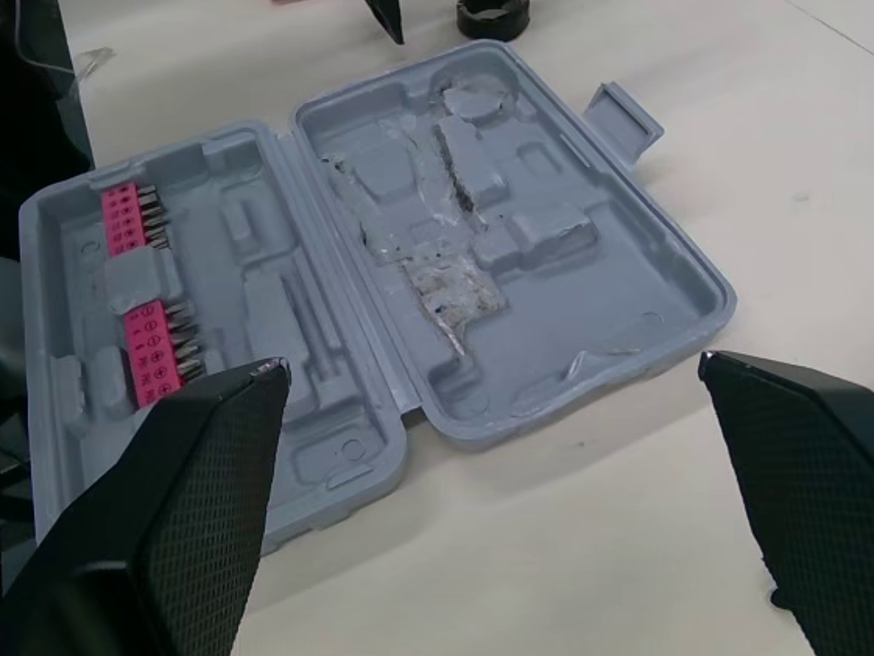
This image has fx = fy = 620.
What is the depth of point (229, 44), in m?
0.380
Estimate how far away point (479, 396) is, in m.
0.220
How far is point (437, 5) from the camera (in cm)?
38.2
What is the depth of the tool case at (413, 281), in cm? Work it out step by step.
Actual span ≈ 25.2 cm
Edge pixels: (30, 411), (652, 202)
Span in the image = √((652 - 30)² + (411 - 202)²) = 656 px
Distance from the camera = focal length · actual span / span in the image = 620 · 25.2 / 656 = 23.8 cm
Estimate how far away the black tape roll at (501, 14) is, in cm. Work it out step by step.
Actual span ≈ 4.1 cm
Edge pixels: (457, 14), (528, 14)
Span in the image = 528 - 457 = 71 px
Distance from the camera = focal length · actual span / span in the image = 620 · 4.1 / 71 = 35.8 cm
